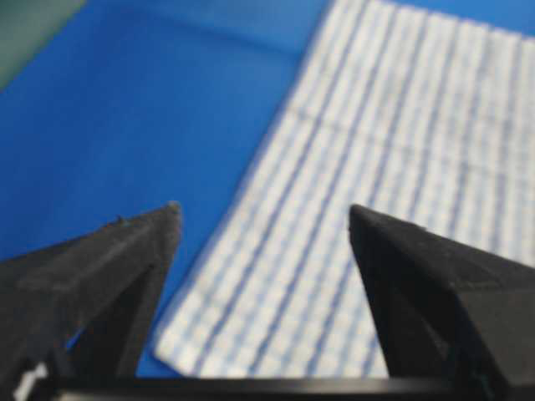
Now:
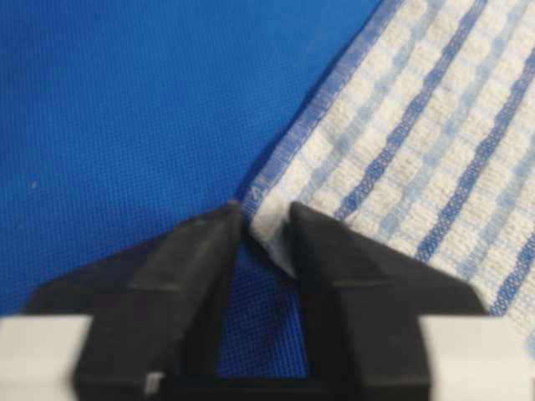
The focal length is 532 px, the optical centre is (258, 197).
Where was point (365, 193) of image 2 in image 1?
[223, 323]
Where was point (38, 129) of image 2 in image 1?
hidden
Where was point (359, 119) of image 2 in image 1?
[216, 280]
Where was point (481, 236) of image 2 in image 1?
[291, 337]
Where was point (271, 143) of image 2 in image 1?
[167, 302]
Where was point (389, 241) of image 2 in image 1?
[239, 348]
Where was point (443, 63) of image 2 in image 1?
[261, 242]
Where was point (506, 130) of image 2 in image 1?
[300, 275]
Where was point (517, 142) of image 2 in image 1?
[307, 280]
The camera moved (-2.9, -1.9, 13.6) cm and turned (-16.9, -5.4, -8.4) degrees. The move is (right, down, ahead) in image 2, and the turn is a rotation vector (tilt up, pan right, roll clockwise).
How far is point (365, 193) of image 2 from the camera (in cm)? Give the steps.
Match in image 1: (223, 323)
Lens distortion: small
Without the rotation = (223, 323) rotated by (16.9, 5.4, 8.4) degrees = (267, 161)
Shift in x = 267 - 365 = -98 px
Pixels from centre = 267 - 258 = 9 px
Depth = (focal length * move right - pixels from centre * move ahead) / shift = (532 * (-2.9) - 9 * 13.6) / (-98) = (-1542.8 - 122.4) / (-98) = -1665.2 / (-98) = 17.0 cm
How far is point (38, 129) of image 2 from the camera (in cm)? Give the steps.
Match in image 1: hidden, so can't triangulate
Depth ≈ 17.0 cm
